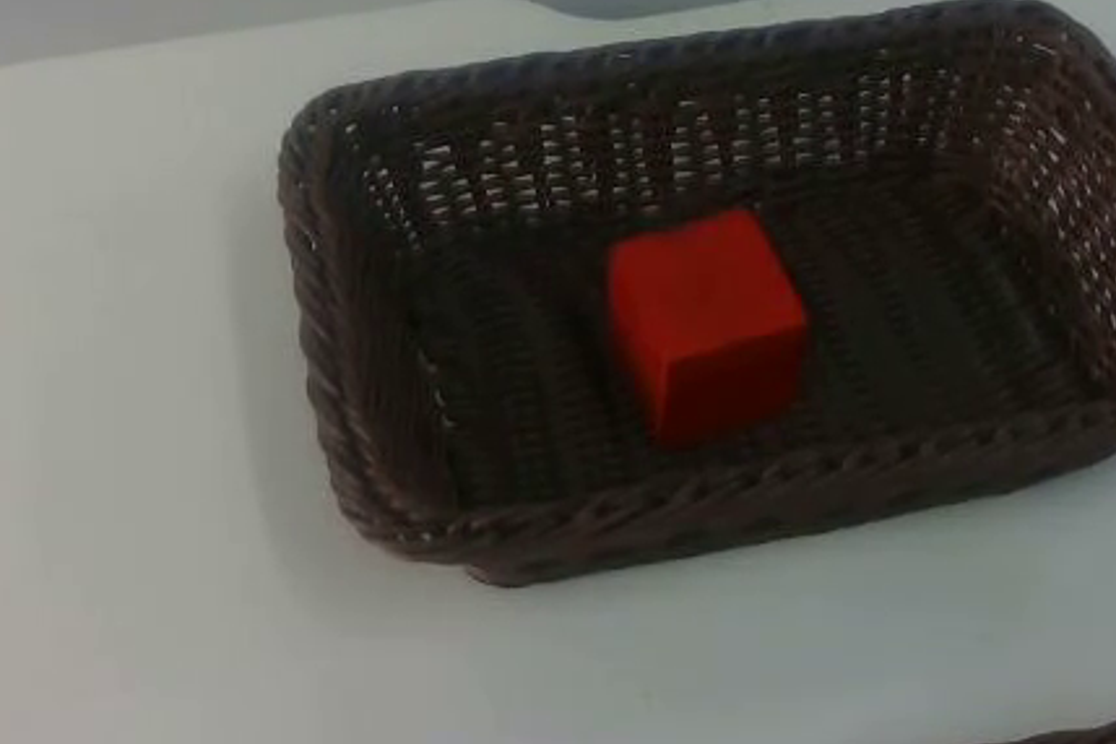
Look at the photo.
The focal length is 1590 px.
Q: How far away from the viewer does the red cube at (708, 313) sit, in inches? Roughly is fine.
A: 19 inches
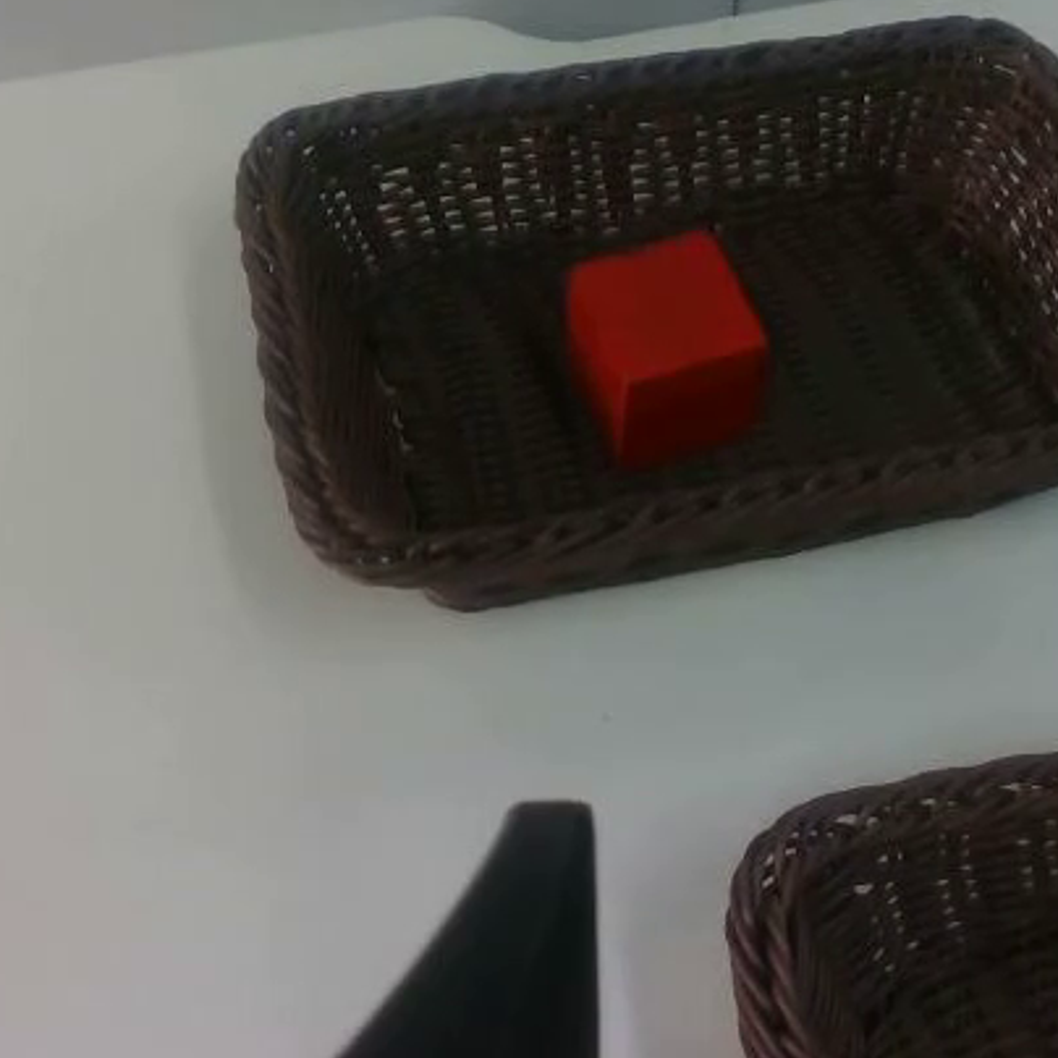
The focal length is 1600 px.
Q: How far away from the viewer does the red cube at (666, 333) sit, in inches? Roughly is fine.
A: 19 inches
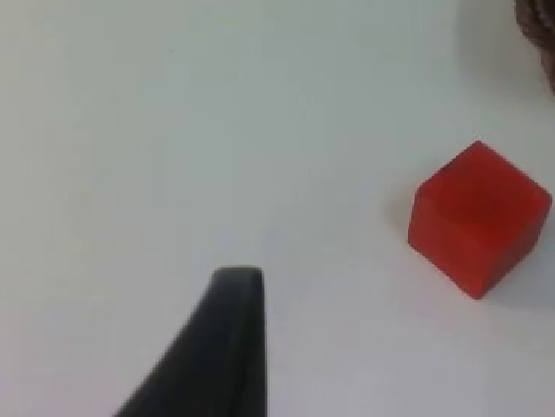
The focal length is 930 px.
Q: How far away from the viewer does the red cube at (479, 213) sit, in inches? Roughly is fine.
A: 18 inches
